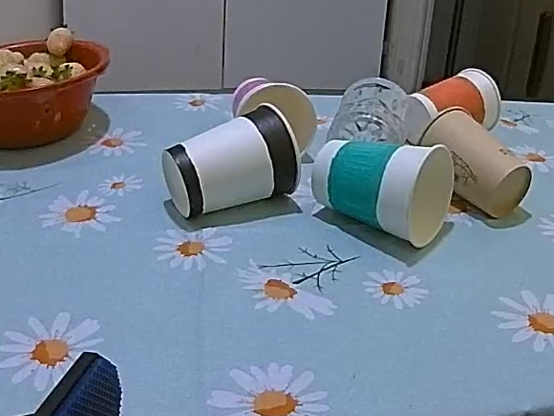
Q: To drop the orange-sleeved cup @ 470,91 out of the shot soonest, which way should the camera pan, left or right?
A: left
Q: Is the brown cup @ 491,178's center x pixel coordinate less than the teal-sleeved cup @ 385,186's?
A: no
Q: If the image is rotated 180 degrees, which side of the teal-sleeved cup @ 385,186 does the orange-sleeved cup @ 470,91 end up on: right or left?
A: left
